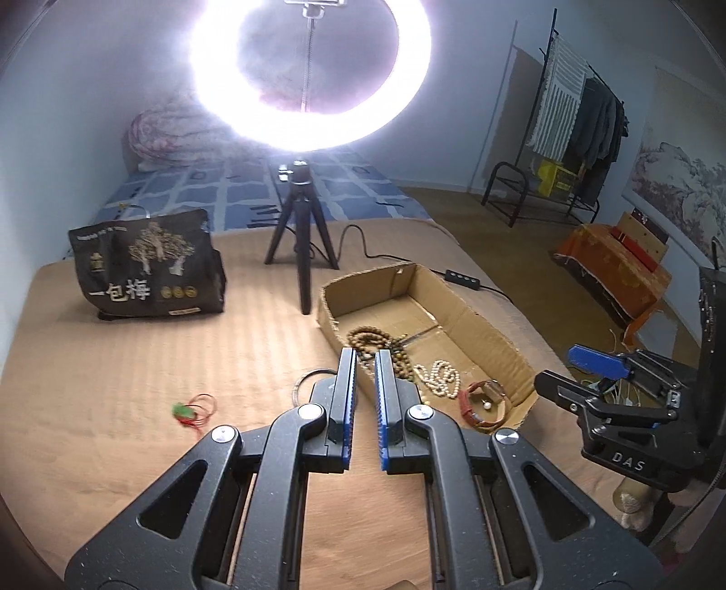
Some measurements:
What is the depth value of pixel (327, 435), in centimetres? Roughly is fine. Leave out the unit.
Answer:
7
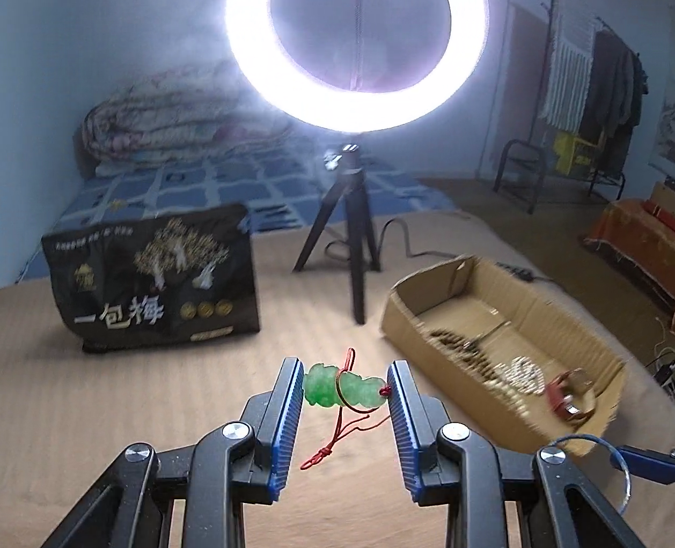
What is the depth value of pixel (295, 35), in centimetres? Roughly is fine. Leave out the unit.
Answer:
25
